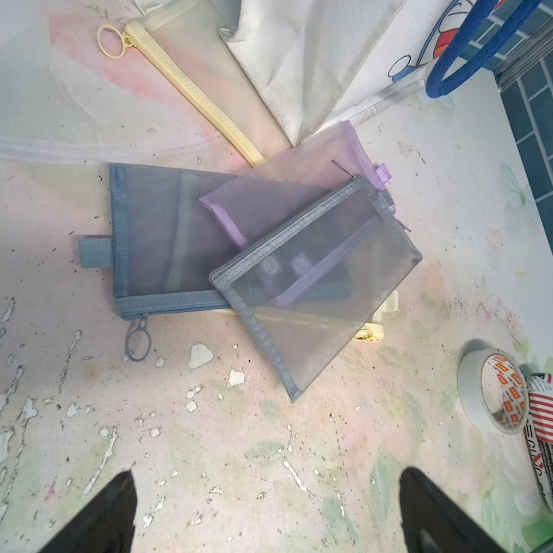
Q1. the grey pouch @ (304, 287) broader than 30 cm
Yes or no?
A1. No.

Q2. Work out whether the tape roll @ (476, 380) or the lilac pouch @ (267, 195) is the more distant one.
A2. I'd go with the tape roll.

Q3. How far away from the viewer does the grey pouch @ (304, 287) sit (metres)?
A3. It's about 0.275 m away.

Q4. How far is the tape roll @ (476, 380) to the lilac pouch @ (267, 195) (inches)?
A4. Around 12.0 in.

